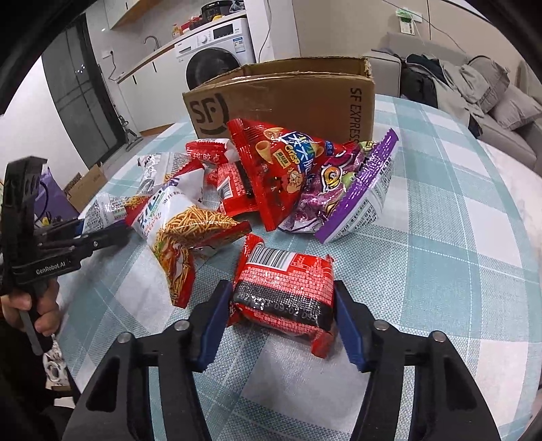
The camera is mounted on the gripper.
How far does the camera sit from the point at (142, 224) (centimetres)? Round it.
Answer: Depth: 14 cm.
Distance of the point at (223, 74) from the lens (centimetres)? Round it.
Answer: It's 25 cm away.
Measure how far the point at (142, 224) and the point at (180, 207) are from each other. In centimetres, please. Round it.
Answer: They're about 4 cm apart.
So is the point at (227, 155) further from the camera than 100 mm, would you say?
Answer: Yes
